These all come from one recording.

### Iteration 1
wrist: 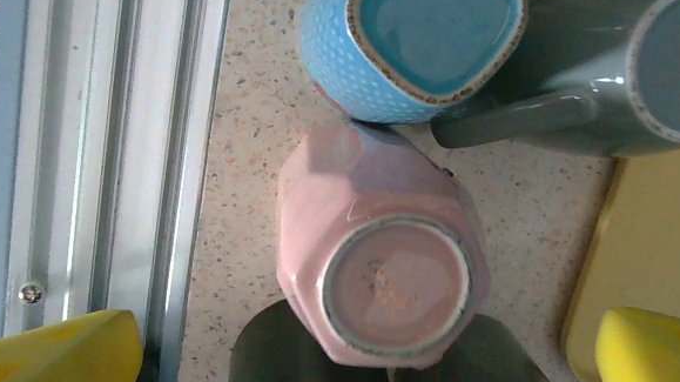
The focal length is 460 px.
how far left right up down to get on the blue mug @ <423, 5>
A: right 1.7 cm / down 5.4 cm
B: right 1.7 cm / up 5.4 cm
B
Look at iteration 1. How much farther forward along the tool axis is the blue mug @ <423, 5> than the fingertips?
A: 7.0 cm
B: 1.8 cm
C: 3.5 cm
A

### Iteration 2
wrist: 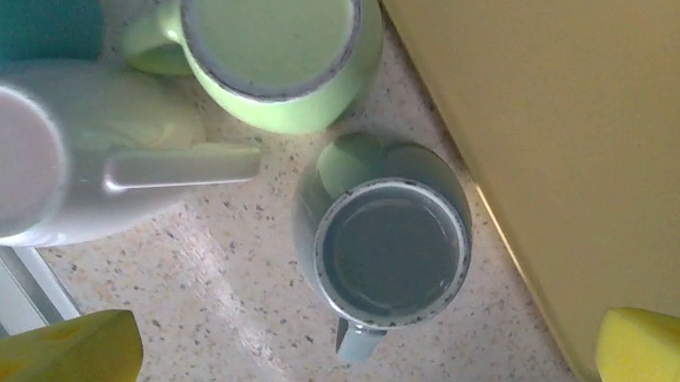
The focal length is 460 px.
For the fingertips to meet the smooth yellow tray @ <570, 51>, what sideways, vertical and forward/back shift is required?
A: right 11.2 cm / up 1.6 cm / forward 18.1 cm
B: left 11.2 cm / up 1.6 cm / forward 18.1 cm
A
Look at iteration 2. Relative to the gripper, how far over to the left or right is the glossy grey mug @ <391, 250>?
right 0.9 cm
